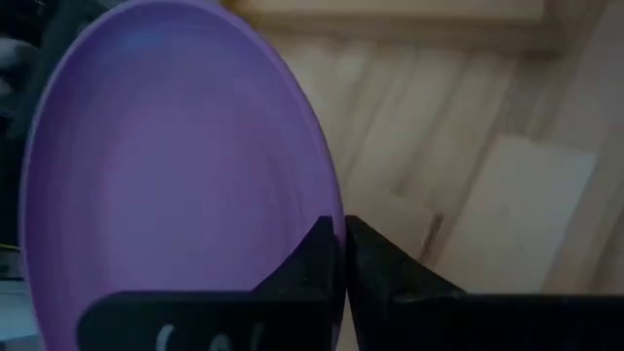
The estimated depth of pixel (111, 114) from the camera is 161 millimetres.
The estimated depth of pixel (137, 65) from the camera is 146 millimetres.
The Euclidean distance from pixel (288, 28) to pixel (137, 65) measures 155 millimetres.
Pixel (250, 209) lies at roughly 136 millimetres from the camera.
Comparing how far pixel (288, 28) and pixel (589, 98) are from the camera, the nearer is pixel (589, 98).
